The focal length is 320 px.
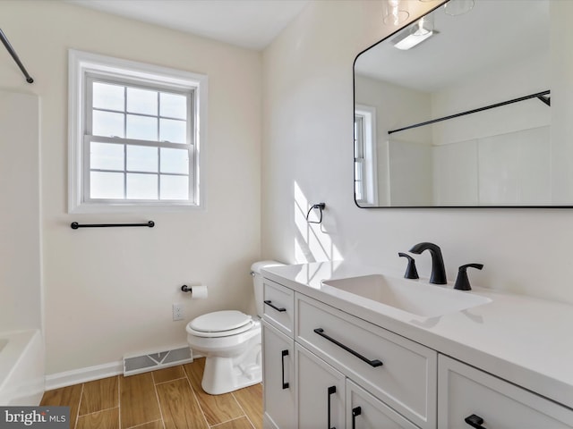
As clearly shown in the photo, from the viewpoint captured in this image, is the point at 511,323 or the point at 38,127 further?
the point at 38,127

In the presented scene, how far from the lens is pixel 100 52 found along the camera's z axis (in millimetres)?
2256

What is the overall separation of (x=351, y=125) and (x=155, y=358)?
2.15 m

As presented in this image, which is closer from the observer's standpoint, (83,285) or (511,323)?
(511,323)

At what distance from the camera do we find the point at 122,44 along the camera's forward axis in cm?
232

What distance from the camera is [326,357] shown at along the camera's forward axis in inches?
45.1

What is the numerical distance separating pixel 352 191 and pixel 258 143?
132cm

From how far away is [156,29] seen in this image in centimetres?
242

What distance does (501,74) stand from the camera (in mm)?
1125

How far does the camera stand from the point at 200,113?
8.44 feet

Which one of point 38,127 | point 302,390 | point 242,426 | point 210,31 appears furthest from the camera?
point 210,31

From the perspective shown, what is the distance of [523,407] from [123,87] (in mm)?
2834

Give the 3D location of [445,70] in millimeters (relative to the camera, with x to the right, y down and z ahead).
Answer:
(662, -602, 1333)

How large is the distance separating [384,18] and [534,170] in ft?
3.38

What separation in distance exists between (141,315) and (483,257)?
2253 millimetres

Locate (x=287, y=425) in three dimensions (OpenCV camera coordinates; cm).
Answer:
(1, 91, 138)

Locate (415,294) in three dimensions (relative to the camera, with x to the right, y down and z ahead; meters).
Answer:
(0.51, 0.32, 1.26)

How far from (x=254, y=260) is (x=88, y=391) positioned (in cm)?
146

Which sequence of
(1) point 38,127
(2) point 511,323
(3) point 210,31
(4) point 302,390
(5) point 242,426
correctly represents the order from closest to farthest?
(2) point 511,323
(4) point 302,390
(5) point 242,426
(1) point 38,127
(3) point 210,31

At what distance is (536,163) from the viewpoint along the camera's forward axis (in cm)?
102

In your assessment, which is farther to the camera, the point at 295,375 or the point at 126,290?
the point at 126,290

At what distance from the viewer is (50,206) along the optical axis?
2109 mm

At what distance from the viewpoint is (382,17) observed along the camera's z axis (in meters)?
1.59
